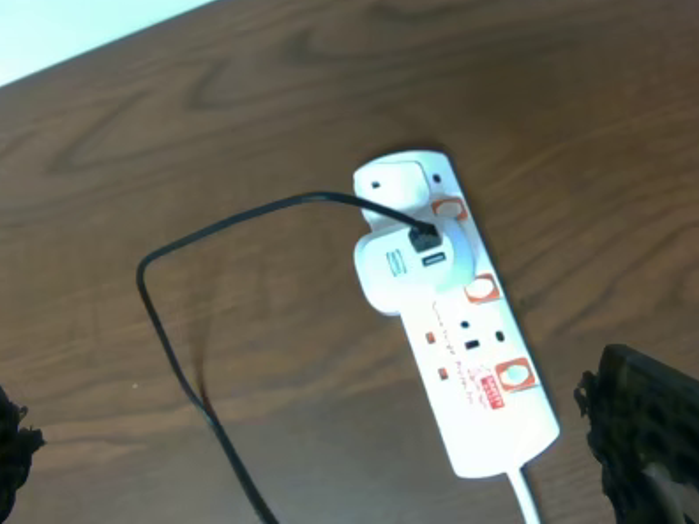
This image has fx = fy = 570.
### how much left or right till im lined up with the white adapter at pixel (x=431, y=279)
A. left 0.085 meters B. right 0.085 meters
B

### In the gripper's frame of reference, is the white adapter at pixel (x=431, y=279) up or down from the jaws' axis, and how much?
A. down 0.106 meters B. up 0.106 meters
A

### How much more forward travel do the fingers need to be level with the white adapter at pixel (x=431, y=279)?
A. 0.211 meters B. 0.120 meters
A

